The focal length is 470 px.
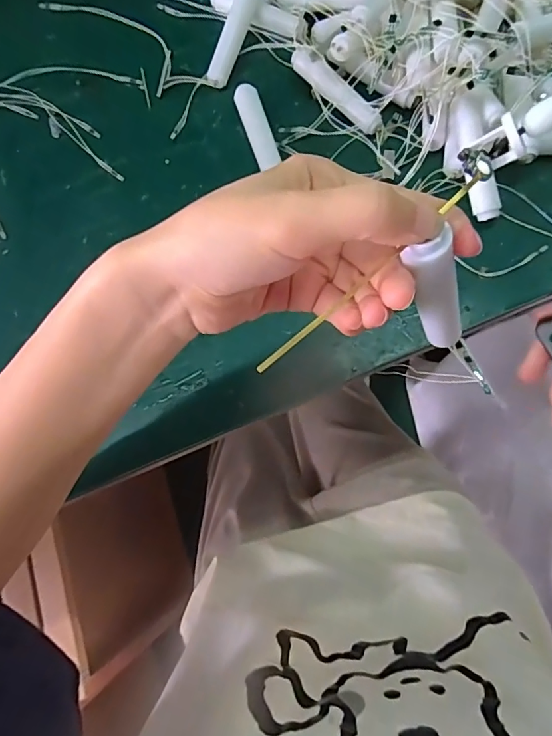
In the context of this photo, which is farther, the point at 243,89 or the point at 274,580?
the point at 274,580

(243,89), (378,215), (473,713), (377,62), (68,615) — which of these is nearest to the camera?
(378,215)

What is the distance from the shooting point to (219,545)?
1.918 feet

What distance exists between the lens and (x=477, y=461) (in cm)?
84.5

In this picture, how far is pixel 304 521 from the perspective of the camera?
0.57m

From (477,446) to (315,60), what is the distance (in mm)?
700

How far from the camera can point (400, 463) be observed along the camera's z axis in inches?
21.14

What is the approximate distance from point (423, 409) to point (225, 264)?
92.9cm

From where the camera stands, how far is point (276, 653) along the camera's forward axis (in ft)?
1.10

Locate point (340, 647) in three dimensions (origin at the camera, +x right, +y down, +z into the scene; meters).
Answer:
(0.048, 0.206, 0.365)

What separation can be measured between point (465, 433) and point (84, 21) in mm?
823

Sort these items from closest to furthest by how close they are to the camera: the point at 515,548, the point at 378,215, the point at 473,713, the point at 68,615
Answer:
the point at 378,215
the point at 473,713
the point at 68,615
the point at 515,548

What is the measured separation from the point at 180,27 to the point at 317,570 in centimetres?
52.2

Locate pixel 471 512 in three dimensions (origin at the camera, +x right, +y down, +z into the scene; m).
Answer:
(0.194, 0.141, 0.472)

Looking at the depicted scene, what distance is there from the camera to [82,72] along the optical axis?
0.40m

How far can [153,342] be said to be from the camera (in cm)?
20.0

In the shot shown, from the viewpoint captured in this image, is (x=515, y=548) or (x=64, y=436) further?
(x=515, y=548)

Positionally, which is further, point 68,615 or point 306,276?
point 68,615

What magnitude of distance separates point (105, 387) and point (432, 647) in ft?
0.99

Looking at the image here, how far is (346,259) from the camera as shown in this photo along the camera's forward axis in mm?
201

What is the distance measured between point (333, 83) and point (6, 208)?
278mm

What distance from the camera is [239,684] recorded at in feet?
0.97

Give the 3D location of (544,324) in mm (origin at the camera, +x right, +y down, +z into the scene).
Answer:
(139, -23, 240)
